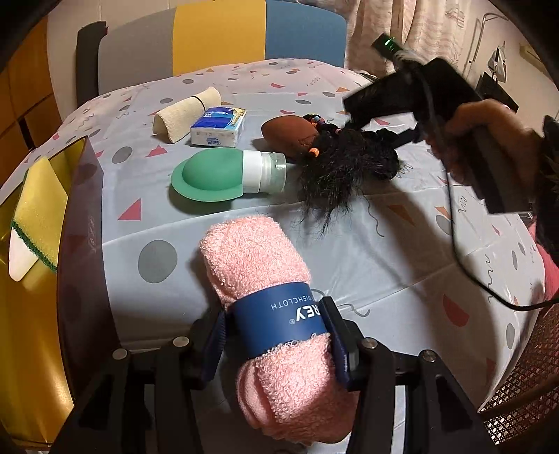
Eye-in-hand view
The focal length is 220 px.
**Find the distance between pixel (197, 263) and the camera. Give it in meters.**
0.134 meters.

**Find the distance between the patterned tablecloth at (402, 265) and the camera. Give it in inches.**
Around 6.0 inches.

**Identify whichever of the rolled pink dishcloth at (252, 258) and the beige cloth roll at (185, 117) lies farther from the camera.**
The beige cloth roll is more distant.

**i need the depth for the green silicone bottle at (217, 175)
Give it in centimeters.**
It's roughly 14.7 centimeters from the lens.

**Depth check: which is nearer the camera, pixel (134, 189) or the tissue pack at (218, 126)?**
pixel (134, 189)

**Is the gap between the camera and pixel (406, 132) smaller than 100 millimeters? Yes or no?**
no

